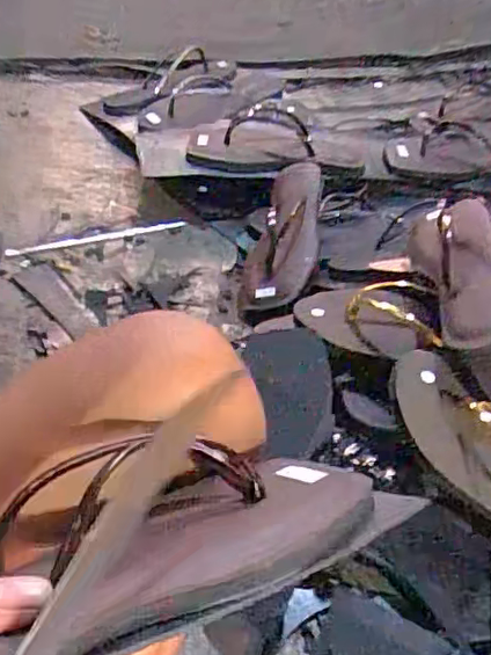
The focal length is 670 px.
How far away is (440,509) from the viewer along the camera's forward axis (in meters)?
0.538

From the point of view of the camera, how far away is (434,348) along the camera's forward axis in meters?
0.589

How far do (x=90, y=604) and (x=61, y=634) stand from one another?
1.4cm

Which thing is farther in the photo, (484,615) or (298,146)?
(298,146)

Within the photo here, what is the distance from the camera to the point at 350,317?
0.645 meters

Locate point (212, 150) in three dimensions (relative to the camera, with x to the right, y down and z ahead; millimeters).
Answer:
(-46, -234, 921)

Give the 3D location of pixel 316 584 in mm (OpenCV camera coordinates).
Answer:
(58, 208, 524)

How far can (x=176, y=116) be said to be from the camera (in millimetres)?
1072

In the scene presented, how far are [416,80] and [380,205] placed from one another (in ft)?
1.321

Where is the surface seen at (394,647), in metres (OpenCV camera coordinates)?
(0.115, 0.247, 0.501)

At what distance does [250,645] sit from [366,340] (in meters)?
0.285

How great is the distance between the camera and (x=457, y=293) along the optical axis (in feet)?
1.990

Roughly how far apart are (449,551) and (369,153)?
2.110ft

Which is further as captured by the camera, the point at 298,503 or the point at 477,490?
the point at 477,490

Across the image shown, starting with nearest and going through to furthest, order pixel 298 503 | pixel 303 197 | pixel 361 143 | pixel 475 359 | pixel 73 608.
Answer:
pixel 73 608 → pixel 298 503 → pixel 475 359 → pixel 303 197 → pixel 361 143

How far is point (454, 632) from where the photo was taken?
507 millimetres

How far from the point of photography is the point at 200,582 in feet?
0.785

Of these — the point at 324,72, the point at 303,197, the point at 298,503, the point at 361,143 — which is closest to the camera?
the point at 298,503

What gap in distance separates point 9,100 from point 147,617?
1146 millimetres

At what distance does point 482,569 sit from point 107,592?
395 millimetres

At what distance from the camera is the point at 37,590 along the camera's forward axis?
21.4 centimetres

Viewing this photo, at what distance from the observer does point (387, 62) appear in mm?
1339
